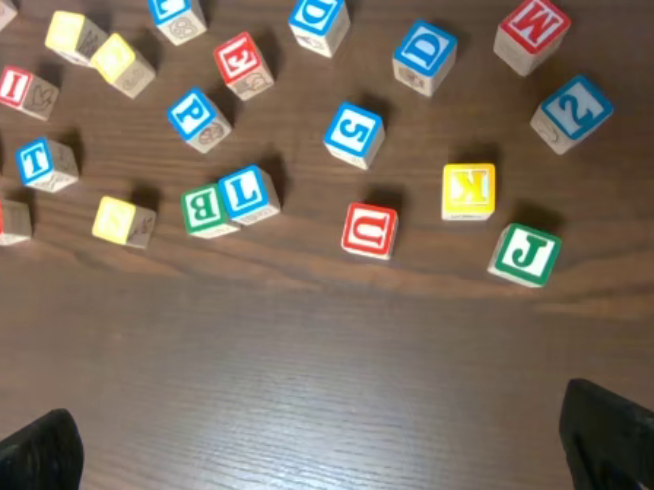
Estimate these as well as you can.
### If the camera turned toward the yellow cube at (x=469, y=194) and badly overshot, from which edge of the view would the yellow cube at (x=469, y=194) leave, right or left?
Left

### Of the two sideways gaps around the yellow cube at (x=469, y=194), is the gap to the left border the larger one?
Yes

